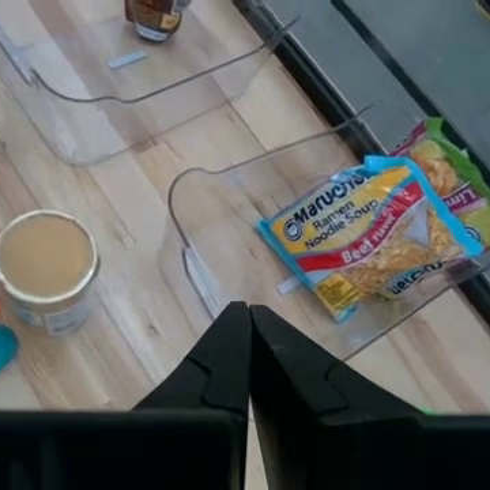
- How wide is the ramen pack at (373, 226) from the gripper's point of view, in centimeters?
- 13.3 centimeters.
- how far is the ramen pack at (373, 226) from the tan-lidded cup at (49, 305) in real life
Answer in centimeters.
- 25.3 centimeters.
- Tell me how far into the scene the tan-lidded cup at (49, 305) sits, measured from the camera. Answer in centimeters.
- 25.0 centimeters.
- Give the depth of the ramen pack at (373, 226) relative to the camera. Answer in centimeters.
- 35.8 centimeters.
